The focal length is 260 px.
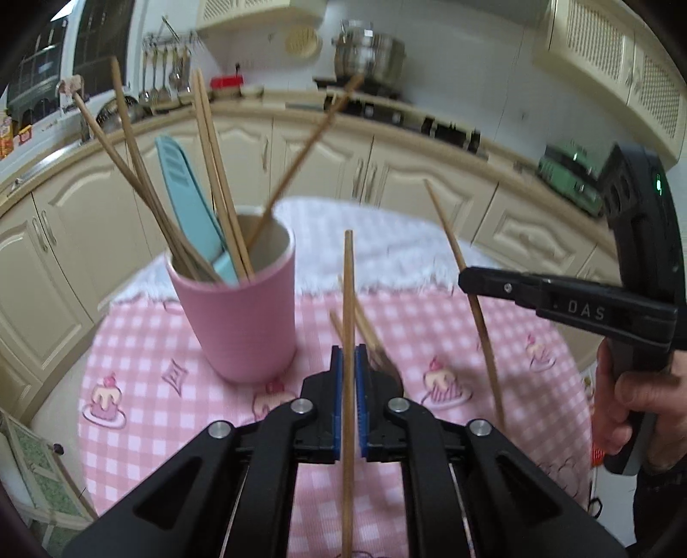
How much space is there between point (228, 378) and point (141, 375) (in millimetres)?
85

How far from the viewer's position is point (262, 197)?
1.075 meters

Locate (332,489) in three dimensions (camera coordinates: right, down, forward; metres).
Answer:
(-0.009, 0.138, 0.142)

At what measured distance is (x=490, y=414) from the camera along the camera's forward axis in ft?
0.643

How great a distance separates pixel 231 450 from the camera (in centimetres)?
6.0

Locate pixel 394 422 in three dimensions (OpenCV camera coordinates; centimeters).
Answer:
(1.5, 4.2, 7.4)

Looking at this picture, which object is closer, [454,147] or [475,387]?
[475,387]

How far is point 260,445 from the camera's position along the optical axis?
6.0 cm

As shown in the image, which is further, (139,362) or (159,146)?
(139,362)

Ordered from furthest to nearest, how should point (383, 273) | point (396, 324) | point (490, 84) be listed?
point (490, 84)
point (383, 273)
point (396, 324)

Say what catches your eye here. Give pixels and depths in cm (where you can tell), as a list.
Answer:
- pink cup (241, 318): 13.8 cm
- light-blue utensil (189, 206): 14.6 cm
- dark spoon (384, 365)
- wooden chopstick (349, 283): 15.2 cm

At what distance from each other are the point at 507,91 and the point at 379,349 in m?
1.320

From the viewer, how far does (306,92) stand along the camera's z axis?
1.193 m

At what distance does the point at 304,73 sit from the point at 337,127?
0.826m

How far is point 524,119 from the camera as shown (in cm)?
83.4

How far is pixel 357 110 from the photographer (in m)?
0.820

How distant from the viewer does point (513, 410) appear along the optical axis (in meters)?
0.199

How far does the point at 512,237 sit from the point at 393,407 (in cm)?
84.2
